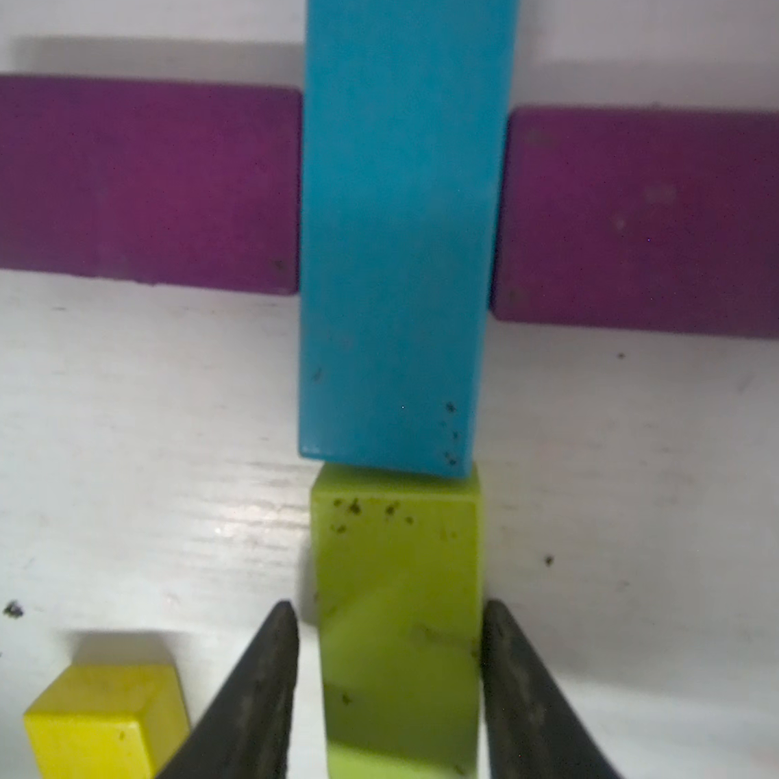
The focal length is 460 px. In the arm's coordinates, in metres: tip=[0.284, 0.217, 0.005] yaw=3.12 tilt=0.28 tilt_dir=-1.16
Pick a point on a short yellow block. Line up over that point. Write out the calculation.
Short yellow block: pixel (109, 720)
Spot straight below the gripper: (381, 628)
Gap right in the image ≈ -0.056 m
Gap up in the image ≈ -0.018 m
Image right, in the arm's axes = (cos(yaw), sin(yaw)) = (cos(3.12), sin(3.12)) = (-1.000, 0.022)
Image up, in the arm's axes = (-sin(yaw), cos(yaw)) = (-0.022, -1.000)
Move = gap right × image right + gap up × image up = -0.056 × (-1.000, 0.022) + (-0.018) × (-0.022, -1.000) = (0.056, 0.017) m
Goal = tip + move = (0.284, 0.217) + (0.056, 0.017) = (0.340, 0.234) m
Length of the move = √(0.056² + 0.017²) = 0.059 m
Lined up before moving (within 0.02 m)? 0.059 ≥ 0.02, so no
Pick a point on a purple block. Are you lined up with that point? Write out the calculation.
Purple block: pixel (136, 181)
Spot straight below the gripper: (381, 628)
Gap right in the image ≈ -0.036 m
Gap up in the image ≈ 0.080 m
Image right, in the arm's axes = (cos(yaw), sin(yaw)) = (cos(3.12), sin(3.12)) = (-1.000, 0.022)
Image up, in the arm's axes = (-sin(yaw), cos(yaw)) = (-0.022, -1.000)
Move = gap right × image right + gap up × image up = -0.036 × (-1.000, 0.022) + 0.080 × (-0.022, -1.000) = (0.034, -0.081) m
Goal = tip + move = (0.284, 0.217) + (0.034, -0.081) = (0.318, 0.136) m
Length of the move = √(0.034² + (-0.081)²) = 0.088 m
Lined up (within 0.02 m)? 0.088 ≥ 0.02, so no
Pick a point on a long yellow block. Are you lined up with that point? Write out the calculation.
Long yellow block: pixel (397, 526)
Spot straight below the gripper: (381, 628)
Gap right in the image ≈ 0.004 m
Gap up in the image ≈ 0.030 m
Image right, in the arm's axes = (cos(yaw), sin(yaw)) = (cos(3.12), sin(3.12)) = (-1.000, 0.022)
Image up, in the arm's axes = (-sin(yaw), cos(yaw)) = (-0.022, -1.000)
Move = gap right × image right + gap up × image up = 0.004 × (-1.000, 0.022) + 0.030 × (-0.022, -1.000) = (-0.005, -0.030) m
Goal = tip + move = (0.284, 0.217) + (-0.005, -0.030) = (0.279, 0.187) m
Length of the move = √((-0.005)² + (-0.030)²) = 0.030 m
Lined up (within 0.02 m)? 0.030 ≥ 0.02, so no
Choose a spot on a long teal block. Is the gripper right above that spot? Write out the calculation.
Long teal block: pixel (410, 20)
Spot straight below the gripper: (381, 628)
Gap right in the image ≈ 0.005 m
Gap up in the image ≈ 0.098 m
Image right, in the arm's axes = (cos(yaw), sin(yaw)) = (cos(3.12), sin(3.12)) = (-1.000, 0.022)
Image up, in the arm's axes = (-sin(yaw), cos(yaw)) = (-0.022, -1.000)
Move = gap right × image right + gap up × image up = 0.005 × (-1.000, 0.022) + 0.098 × (-0.022, -1.000) = (-0.007, -0.098) m
Goal = tip + move = (0.284, 0.217) + (-0.007, -0.098) = (0.277, 0.119) m
Length of the move = √((-0.007)² + (-0.098)²) = 0.098 m
Lined up (within 0.02 m)? 0.098 ≥ 0.02, so no
